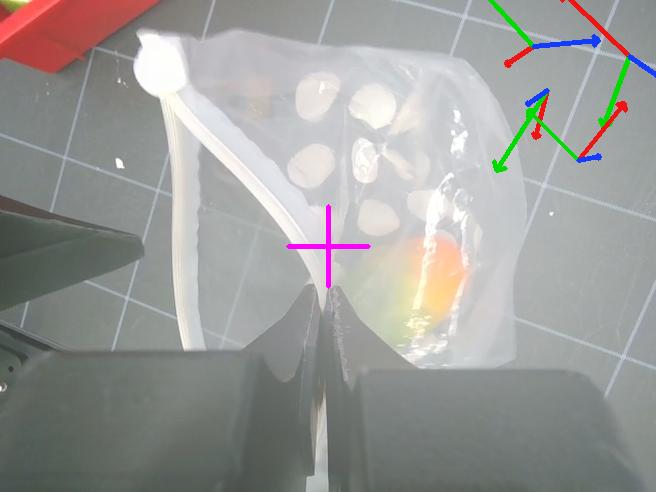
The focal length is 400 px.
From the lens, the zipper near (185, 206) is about 0.360 m away.
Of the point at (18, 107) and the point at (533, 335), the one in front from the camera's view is the point at (533, 335).
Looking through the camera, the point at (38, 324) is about 0.402 m away.
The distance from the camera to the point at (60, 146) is 0.385 m.
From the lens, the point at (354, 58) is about 0.333 m away.
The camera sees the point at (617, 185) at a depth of 0.309 m.
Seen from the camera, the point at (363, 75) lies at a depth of 0.329 m.
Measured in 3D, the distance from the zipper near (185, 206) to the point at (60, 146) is 0.147 m.
